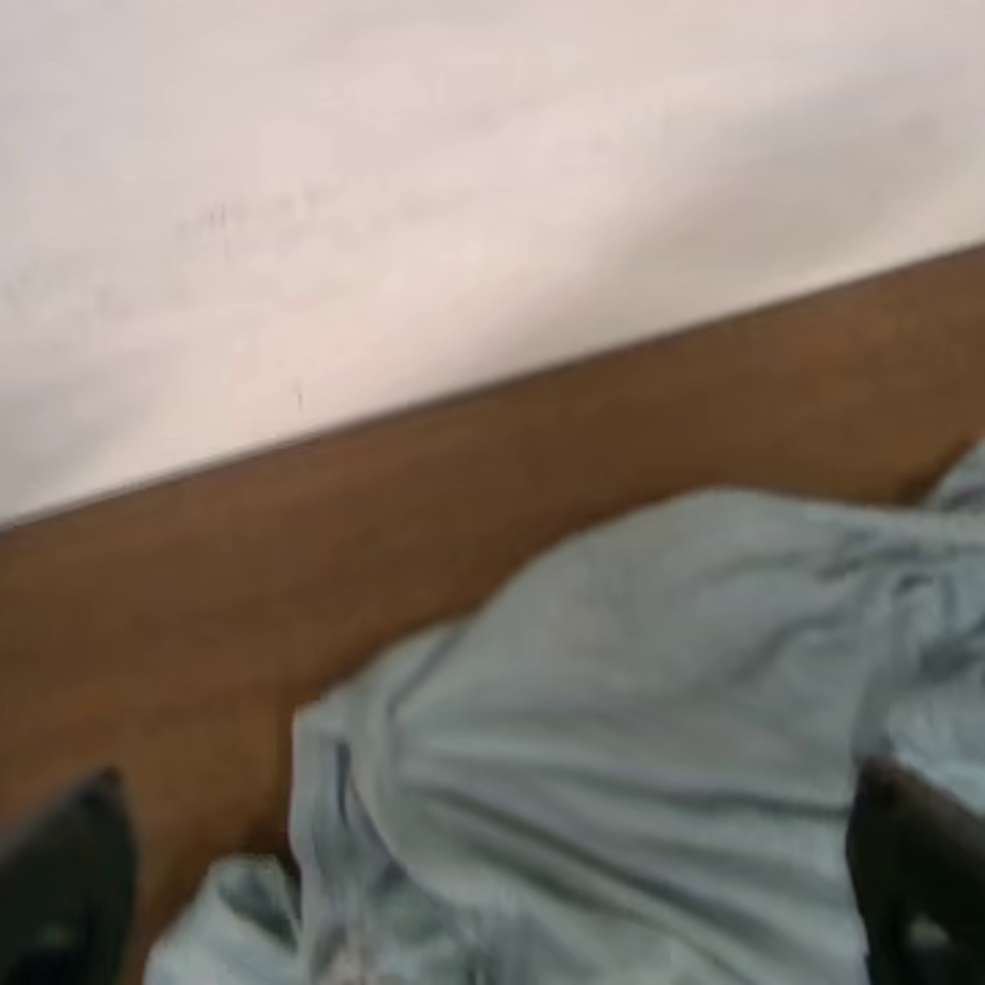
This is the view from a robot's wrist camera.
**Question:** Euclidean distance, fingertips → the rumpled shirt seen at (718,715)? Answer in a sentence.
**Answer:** The rumpled shirt seen at (718,715) is located 11.0 inches from the end effector's fingertips.

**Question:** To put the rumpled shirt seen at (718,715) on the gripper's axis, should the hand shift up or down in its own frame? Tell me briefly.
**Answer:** Go down.

